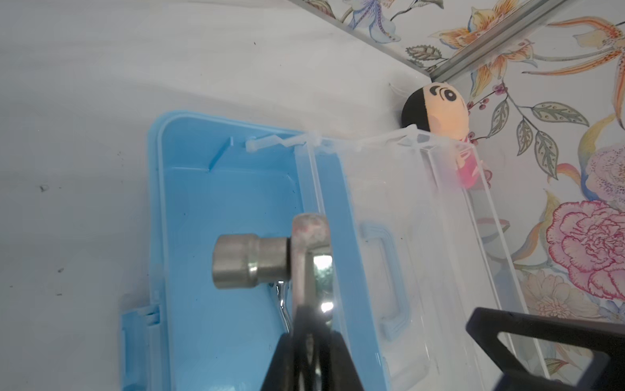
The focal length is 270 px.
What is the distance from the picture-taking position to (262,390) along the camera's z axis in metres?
0.068

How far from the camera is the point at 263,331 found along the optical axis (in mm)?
232

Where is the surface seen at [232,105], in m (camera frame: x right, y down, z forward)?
(-0.084, -0.088, 0.281)

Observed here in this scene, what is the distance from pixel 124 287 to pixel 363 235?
0.821ft

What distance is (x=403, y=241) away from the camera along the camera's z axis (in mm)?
386

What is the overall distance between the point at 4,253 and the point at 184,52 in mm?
205

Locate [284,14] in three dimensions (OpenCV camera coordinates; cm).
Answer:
(-3.9, -23.4, 37.3)

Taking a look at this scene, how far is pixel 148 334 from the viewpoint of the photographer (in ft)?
0.427

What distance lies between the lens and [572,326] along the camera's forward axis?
137 millimetres

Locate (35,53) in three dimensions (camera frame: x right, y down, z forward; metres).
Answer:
(-0.203, -0.097, 0.195)

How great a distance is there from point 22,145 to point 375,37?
547mm

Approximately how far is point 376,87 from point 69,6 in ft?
1.294

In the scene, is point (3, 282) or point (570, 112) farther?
point (570, 112)

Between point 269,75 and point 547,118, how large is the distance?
0.531 m

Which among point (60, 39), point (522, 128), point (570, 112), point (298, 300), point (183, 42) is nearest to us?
point (298, 300)

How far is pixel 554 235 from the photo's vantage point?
1.620 ft

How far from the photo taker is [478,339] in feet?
0.501

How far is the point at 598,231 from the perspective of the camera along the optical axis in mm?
450

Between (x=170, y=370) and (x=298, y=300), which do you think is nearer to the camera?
(x=298, y=300)

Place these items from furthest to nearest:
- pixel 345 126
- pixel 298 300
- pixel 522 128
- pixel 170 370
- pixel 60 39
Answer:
pixel 522 128, pixel 345 126, pixel 60 39, pixel 170 370, pixel 298 300

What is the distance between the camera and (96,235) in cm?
18.5

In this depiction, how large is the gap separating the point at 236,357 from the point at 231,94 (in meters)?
0.233

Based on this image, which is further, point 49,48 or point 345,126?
point 345,126
